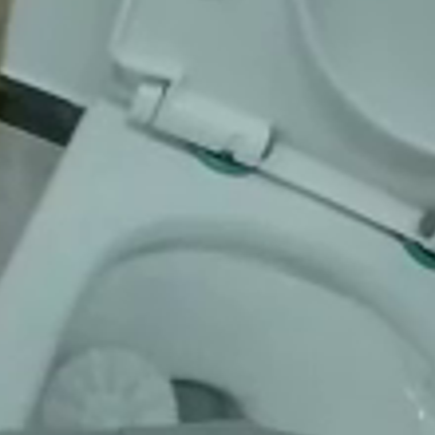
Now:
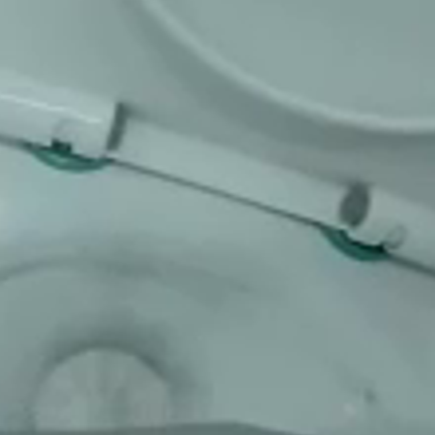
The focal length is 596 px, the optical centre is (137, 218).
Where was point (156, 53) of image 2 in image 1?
[311, 92]
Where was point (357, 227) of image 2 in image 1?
[430, 239]
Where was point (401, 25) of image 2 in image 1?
out of view
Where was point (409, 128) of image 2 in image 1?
out of view
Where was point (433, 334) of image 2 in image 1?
out of view
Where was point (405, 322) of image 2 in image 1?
out of view
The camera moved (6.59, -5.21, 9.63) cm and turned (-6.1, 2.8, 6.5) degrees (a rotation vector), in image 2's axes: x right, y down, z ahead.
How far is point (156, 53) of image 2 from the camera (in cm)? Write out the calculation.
In image 1: (311, 92)
Lens distortion: too large to triangulate
Depth by eye ~ 23.3 cm
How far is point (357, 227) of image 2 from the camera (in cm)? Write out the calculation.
In image 1: (430, 239)
Lens distortion: too large to triangulate
Depth by eye ~ 28.6 cm
